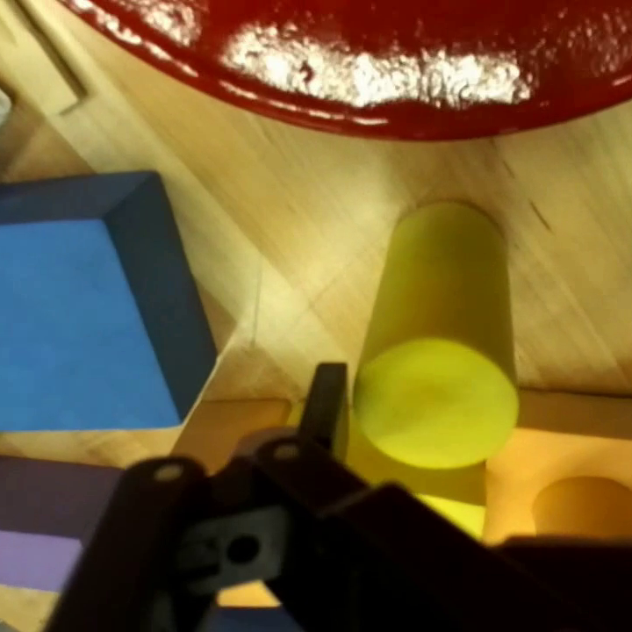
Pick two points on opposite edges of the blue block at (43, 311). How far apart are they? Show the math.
True span ≈ 8.1 cm
Opposite edges: (29, 182), (57, 430)
Span in the image = sqrt((57 - 29)^2 + (430 - 182)^2) = 250 px
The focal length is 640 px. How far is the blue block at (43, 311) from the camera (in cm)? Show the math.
Distance = focal length * true span / span in the image = 640 * 8.1 / 250 = 20.7 cm
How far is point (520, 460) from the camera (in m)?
0.224
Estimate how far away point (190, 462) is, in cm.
11.0
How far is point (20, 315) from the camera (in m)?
0.191
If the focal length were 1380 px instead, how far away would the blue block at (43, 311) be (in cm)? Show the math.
Distance = focal length * true span / span in the image = 1380 * 8.1 / 250 = 44.7 cm
